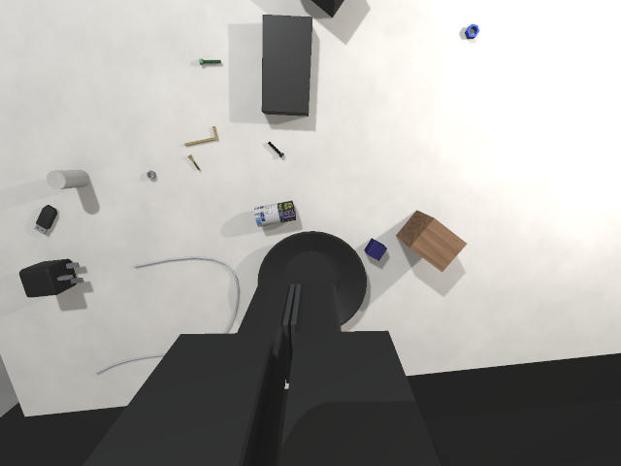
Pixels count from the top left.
Could you estimate how far the block at <375, 249> is from the camera? Give it in centimetres. Return JSON.
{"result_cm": 40.8}
How far away from the viewer does the hex key at <206, 140> sit? Give it in centimetres. Return JSON.
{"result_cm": 39.4}
Which of the plate at <317, 267> and the spot at pixel <489, 452> is at the front, depth-wise? Return JSON.
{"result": "plate at <317, 267>"}
